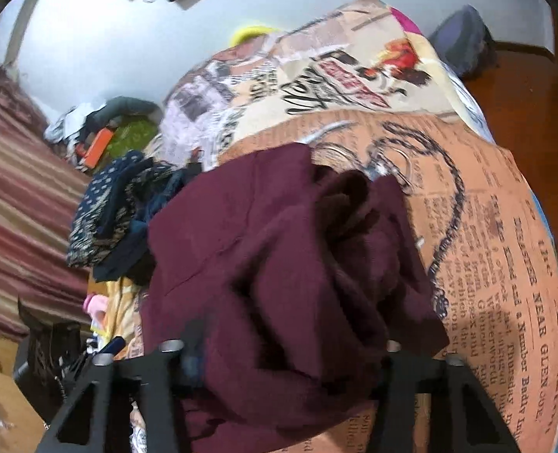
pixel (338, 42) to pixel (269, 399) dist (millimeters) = 646
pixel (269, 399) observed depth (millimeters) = 67
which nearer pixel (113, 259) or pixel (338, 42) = pixel (113, 259)
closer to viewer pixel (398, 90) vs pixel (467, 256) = pixel (467, 256)
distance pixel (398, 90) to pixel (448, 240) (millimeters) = 308
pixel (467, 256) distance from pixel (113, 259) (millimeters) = 523
